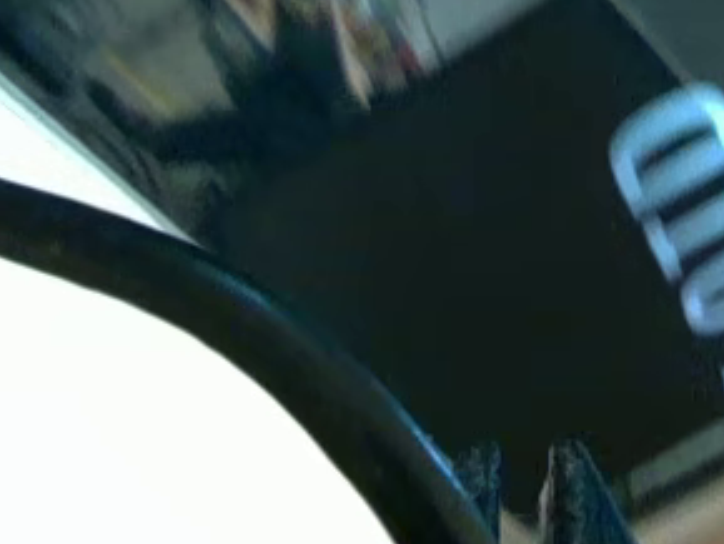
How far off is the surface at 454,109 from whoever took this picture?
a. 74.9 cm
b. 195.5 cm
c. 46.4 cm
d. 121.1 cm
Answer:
c
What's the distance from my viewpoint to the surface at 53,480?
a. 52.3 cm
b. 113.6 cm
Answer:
a
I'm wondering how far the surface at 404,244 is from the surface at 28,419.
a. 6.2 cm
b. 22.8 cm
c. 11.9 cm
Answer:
b
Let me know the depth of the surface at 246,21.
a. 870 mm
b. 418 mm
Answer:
b
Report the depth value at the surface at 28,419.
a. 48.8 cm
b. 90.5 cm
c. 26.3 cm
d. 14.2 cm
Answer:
a
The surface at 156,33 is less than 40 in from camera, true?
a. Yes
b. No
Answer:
a
